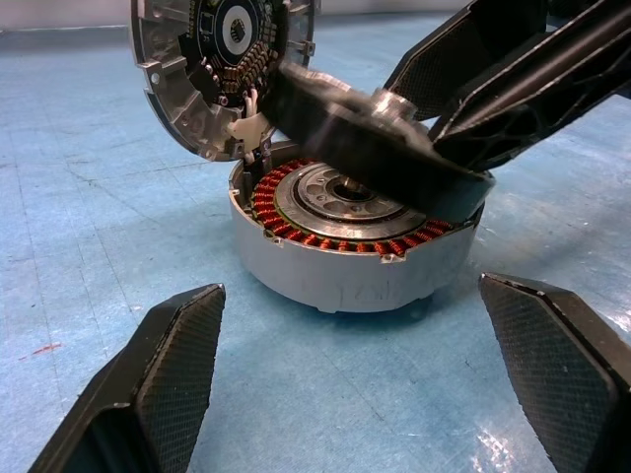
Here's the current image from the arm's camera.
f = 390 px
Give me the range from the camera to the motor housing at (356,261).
11 centimeters
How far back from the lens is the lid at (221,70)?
14 centimeters
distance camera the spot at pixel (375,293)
12 centimeters
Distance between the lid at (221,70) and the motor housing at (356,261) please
9 centimeters
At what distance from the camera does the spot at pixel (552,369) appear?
7 centimeters
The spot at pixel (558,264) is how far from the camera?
17 centimeters
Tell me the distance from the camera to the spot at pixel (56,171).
21 centimeters
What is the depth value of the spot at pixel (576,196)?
22 centimeters
